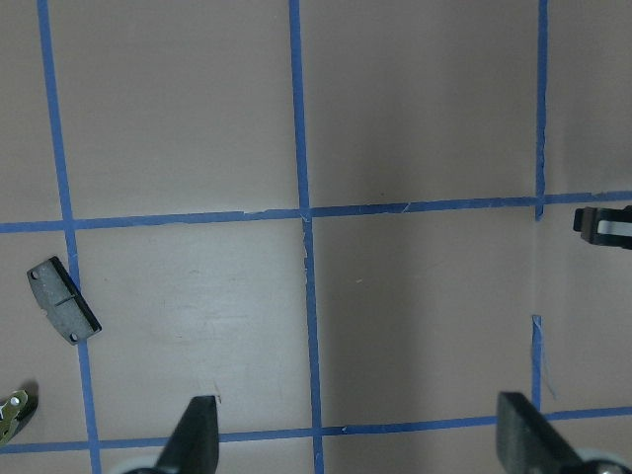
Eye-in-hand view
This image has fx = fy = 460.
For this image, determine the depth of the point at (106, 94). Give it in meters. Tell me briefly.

Around 0.447 m.

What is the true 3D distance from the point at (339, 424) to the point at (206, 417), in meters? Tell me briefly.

Looks like 0.398 m.

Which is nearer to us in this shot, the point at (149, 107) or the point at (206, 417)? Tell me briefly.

Looks like the point at (206, 417).

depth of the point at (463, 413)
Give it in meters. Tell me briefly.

I'd estimate 0.501 m.

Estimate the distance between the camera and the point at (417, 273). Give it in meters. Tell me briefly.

The point at (417, 273) sits about 0.479 m away.

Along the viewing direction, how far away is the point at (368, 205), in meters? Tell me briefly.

Estimated at 0.469 m.

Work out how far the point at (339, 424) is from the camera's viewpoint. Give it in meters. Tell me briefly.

0.498 m.

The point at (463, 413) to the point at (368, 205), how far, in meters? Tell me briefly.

About 0.251 m, straight-line.

